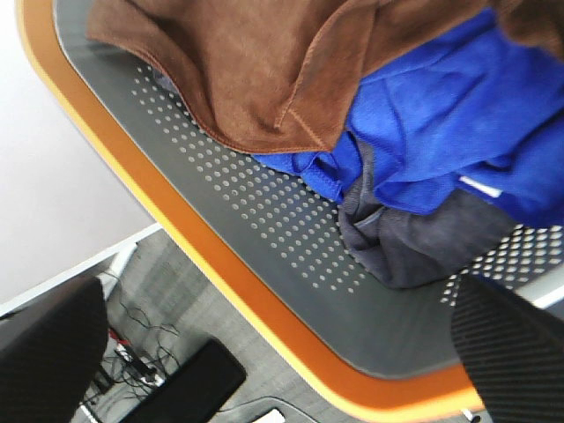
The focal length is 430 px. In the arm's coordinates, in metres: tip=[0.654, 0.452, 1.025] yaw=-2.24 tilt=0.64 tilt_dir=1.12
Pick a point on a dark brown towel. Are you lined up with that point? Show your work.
Dark brown towel: pixel (265, 71)
Spot straight below the gripper: (474, 118)
Offset right in the picture ~ -0.140 m
Offset up in the picture ~ 0.013 m
Picture right, in the arm's axes = (cos(yaw), sin(yaw)) = (cos(-2.24), sin(-2.24)) = (-0.620, -0.784)
Picture up, in the arm's axes = (-sin(yaw), cos(yaw)) = (0.784, -0.620)
Move = offset right * picture right + offset up * picture up = -0.140 * (-0.620, -0.784) + 0.013 * (0.784, -0.620) = (0.097, 0.102) m
Goal = tip + move = (0.654, 0.452) + (0.097, 0.102) = (0.751, 0.554) m
Length of the move = sqrt(0.097**2 + 0.102**2) = 0.141 m
Lined up (within 0.02 m)? 0.141 >= 0.02, so no
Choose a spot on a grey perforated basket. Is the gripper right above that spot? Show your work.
Grey perforated basket: pixel (265, 221)
Spot straight below the gripper: (474, 118)
Offset right in the picture ~ -0.116 m
Offset up in the picture ~ -0.090 m
Picture right, in the arm's axes = (cos(yaw), sin(yaw)) = (cos(-2.24), sin(-2.24)) = (-0.620, -0.784)
Picture up, in the arm's axes = (-sin(yaw), cos(yaw)) = (0.784, -0.620)
Move = offset right * picture right + offset up * picture up = -0.116 * (-0.620, -0.784) + (-0.090) * (0.784, -0.620) = (0.001, 0.147) m
Goal = tip + move = (0.654, 0.452) + (0.001, 0.147) = (0.655, 0.599) m
Length of the move = sqrt(0.001**2 + 0.147**2) = 0.147 m
Lined up (within 0.02 m)? 0.147 >= 0.02, so no
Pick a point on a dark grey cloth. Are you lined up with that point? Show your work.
Dark grey cloth: pixel (414, 248)
Spot straight below the gripper: (474, 118)
Offset right in the picture ~ -0.018 m
Offset up in the picture ~ -0.103 m
Picture right, in the arm's axes = (cos(yaw), sin(yaw)) = (cos(-2.24), sin(-2.24)) = (-0.620, -0.784)
Picture up, in the arm's axes = (-sin(yaw), cos(yaw)) = (0.784, -0.620)
Move = offset right * picture right + offset up * picture up = -0.018 * (-0.620, -0.784) + (-0.103) * (0.784, -0.620) = (-0.070, 0.078) m
Goal = tip + move = (0.654, 0.452) + (-0.070, 0.078) = (0.584, 0.530) m
Length of the move = sqrt((-0.070)**2 + 0.078**2) = 0.105 m
Lined up (within 0.02 m)? 0.105 >= 0.02, so no
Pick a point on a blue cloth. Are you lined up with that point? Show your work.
Blue cloth: pixel (441, 123)
Spot straight below the gripper: (474, 118)
Offset right in the picture ~ -0.019 m
Offset up in the picture ~ -0.007 m
Picture right, in the arm's axes = (cos(yaw), sin(yaw)) = (cos(-2.24), sin(-2.24)) = (-0.620, -0.784)
Picture up, in the arm's axes = (-sin(yaw), cos(yaw)) = (0.784, -0.620)
Move = offset right * picture right + offset up * picture up = -0.019 * (-0.620, -0.784) + (-0.007) * (0.784, -0.620) = (0.006, 0.019) m
Goal = tip + move = (0.654, 0.452) + (0.006, 0.019) = (0.660, 0.471) m
Length of the move = sqrt(0.006**2 + 0.019**2) = 0.01992 m
Lined up (within 0.02 m)? 0.01992 < 0.02, so yes
